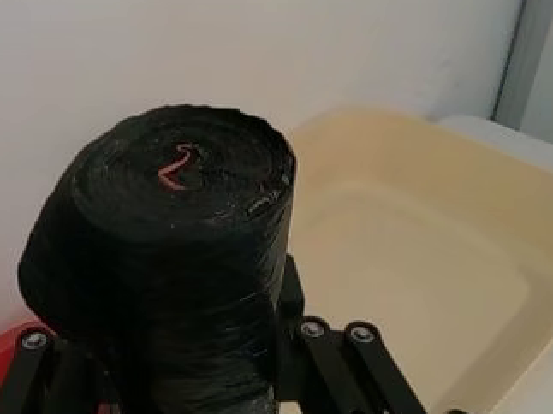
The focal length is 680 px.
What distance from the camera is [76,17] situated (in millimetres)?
365

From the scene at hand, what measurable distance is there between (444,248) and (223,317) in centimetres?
49.7

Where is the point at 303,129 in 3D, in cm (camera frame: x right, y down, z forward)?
(2.2, -6.7, 59.5)

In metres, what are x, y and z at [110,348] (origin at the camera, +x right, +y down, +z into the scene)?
(-0.034, 0.029, 0.135)

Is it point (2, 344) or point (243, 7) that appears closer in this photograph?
point (2, 344)

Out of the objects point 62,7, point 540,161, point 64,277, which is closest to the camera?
point 64,277

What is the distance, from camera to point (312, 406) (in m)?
0.154

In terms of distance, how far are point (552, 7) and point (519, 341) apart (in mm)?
551

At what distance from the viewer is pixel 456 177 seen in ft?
2.019

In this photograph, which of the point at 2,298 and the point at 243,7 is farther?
the point at 243,7

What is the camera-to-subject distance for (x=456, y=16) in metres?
0.777

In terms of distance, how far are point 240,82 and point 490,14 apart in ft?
1.560

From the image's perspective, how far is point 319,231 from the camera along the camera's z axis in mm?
613

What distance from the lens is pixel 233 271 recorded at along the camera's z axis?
126mm

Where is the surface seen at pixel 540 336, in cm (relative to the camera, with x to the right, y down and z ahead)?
(19.0, 9.4, 51.8)

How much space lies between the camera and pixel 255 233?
0.124 meters

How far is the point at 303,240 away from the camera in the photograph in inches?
23.69

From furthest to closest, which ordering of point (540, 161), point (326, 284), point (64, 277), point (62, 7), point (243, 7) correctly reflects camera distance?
point (540, 161) > point (326, 284) > point (243, 7) > point (62, 7) > point (64, 277)

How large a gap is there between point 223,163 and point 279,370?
0.052m

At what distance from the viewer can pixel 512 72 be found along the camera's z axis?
971 mm

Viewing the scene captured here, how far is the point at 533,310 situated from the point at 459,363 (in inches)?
3.44

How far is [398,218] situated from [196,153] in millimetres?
510

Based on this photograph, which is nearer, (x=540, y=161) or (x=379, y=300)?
(x=379, y=300)
